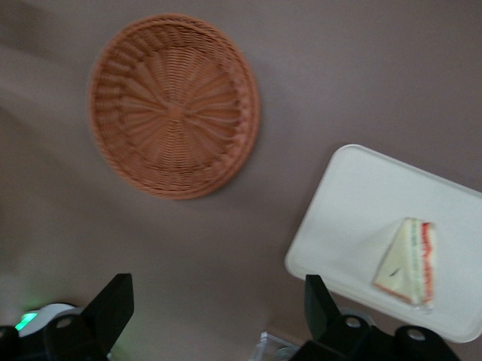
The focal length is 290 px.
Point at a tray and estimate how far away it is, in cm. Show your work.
Pixel: (355, 202)
Edge pixels: (377, 309), (432, 174)
Size in the image = sqrt((432 - 377)^2 + (309 - 174)^2) = 146 px
Real size ≈ 26.9 cm
Depth = focal length * real size / size in the image = 290 * 26.9 / 146 = 53.4 cm
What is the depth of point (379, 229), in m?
0.520
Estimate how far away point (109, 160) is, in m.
0.509
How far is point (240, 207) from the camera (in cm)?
54.9
